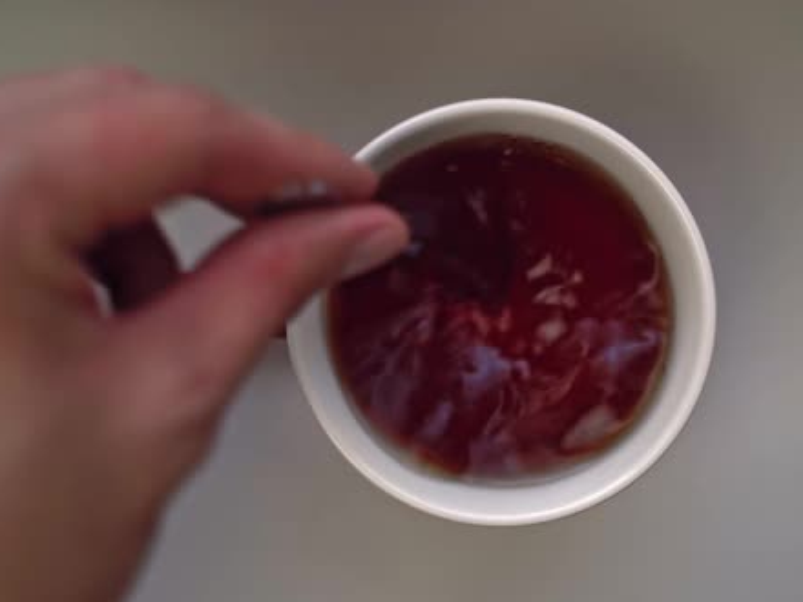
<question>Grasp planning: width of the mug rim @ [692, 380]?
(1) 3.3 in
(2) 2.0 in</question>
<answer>(1)</answer>
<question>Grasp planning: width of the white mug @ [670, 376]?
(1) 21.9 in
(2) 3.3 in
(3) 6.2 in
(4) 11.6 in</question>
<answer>(2)</answer>
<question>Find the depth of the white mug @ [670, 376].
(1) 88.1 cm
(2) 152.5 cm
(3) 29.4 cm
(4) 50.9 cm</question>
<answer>(3)</answer>
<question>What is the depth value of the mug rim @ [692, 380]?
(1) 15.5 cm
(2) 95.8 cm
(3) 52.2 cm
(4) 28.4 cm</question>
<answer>(4)</answer>
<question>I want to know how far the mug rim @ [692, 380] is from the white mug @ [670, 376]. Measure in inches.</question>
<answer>0.4 in.</answer>
